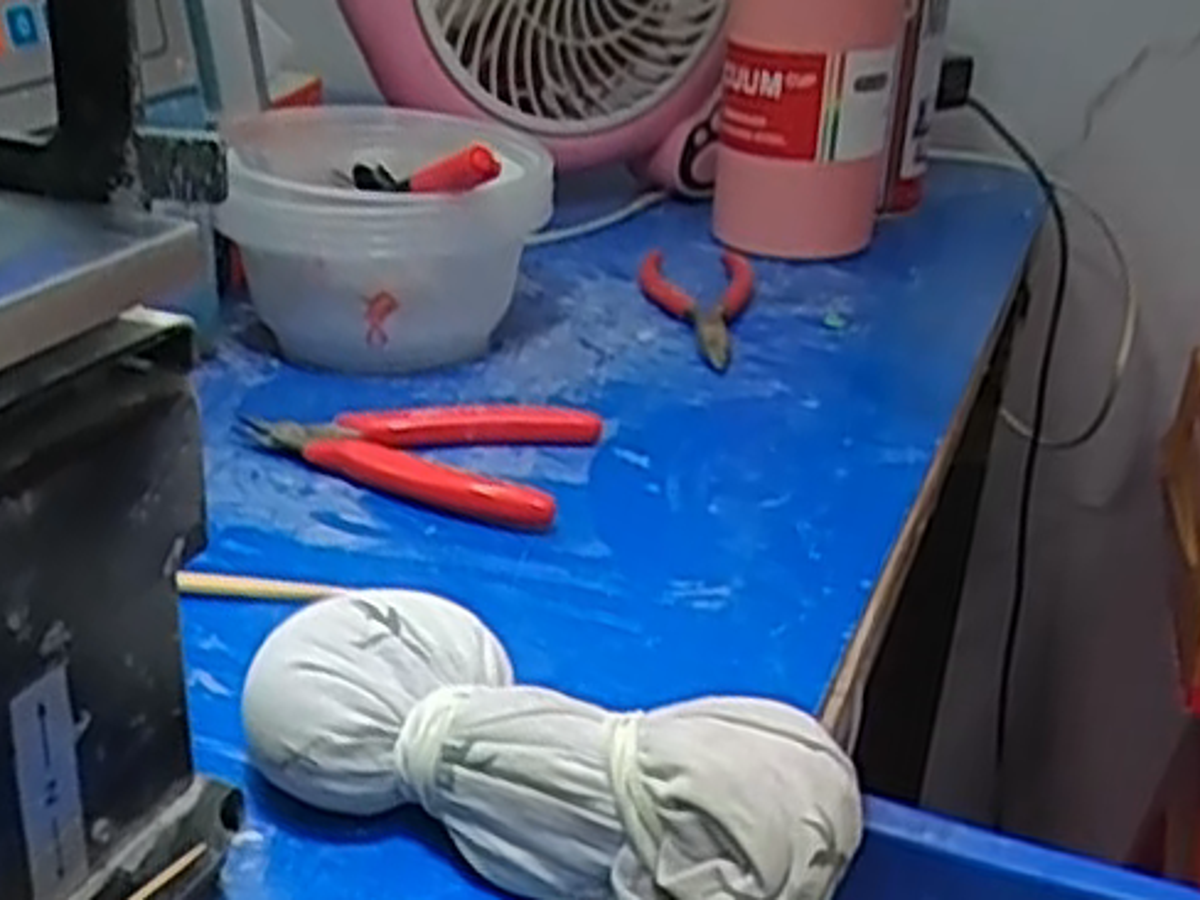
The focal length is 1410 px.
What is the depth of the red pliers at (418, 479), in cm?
48.8
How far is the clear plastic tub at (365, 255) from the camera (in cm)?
57.3
